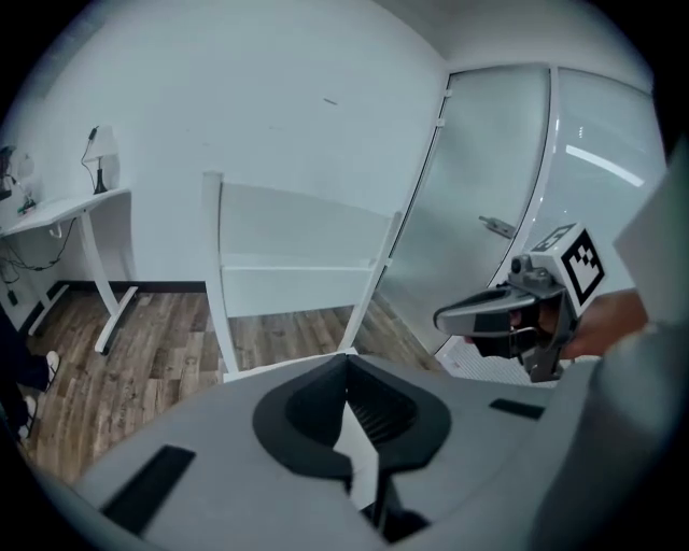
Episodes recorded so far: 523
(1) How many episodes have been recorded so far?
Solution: So far, 523 episodes have been recorded.
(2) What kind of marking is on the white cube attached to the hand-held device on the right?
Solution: It has a black-and-white square pattern that looks like a fiducial marker.
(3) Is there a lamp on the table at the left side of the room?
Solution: Yes, there is.
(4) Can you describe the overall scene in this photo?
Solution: A wide-angle camera looks over a grey and black gripper into a room with pale walls and a wood-look floor. A white chair stands ahead, with a white table holding a lamp on the left and a frosted door on the right. A hand holds another gripper-like device on the right, and someone's feet are visible at the left edge.
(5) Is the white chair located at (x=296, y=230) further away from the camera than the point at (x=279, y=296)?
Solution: No.
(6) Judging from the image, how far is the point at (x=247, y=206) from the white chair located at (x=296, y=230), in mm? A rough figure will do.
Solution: 88 mm.
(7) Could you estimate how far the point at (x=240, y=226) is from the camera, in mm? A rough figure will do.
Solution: 215 mm.
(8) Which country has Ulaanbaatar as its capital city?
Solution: Mongolia
